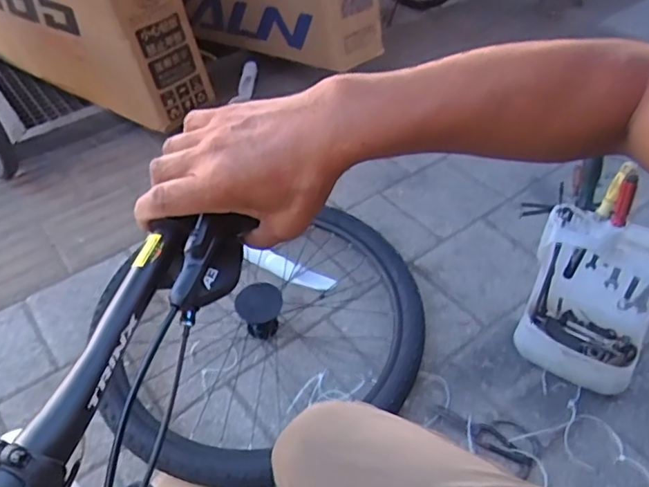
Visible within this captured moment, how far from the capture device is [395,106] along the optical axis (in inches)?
14.51

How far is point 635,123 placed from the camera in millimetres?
369

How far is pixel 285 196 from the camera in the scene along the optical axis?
382 millimetres

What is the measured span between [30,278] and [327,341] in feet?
2.349

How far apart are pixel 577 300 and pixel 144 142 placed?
4.069 feet

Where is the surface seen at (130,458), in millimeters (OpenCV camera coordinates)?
(-327, 363, 963)

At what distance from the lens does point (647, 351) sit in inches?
46.90

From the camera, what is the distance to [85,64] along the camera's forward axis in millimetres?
1694

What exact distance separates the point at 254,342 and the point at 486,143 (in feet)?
2.694

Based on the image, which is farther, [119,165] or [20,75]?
[20,75]

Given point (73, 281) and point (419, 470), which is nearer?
point (419, 470)

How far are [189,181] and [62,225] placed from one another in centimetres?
119.1

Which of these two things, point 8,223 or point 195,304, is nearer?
point 195,304

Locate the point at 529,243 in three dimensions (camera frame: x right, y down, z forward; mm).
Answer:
(535, -1, 1420)

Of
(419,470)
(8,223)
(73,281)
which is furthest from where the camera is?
(8,223)

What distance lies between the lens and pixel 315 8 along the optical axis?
5.840 feet

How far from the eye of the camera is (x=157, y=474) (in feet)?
3.013

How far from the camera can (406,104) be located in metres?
0.369

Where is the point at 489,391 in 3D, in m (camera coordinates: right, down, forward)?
(0.324, 0.291, 1.071)

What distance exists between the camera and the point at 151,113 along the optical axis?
153.5cm

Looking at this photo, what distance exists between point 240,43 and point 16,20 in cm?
72.1

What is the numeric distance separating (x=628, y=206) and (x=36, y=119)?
1907 mm

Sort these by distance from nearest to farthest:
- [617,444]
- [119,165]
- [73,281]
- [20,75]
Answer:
1. [617,444]
2. [73,281]
3. [119,165]
4. [20,75]
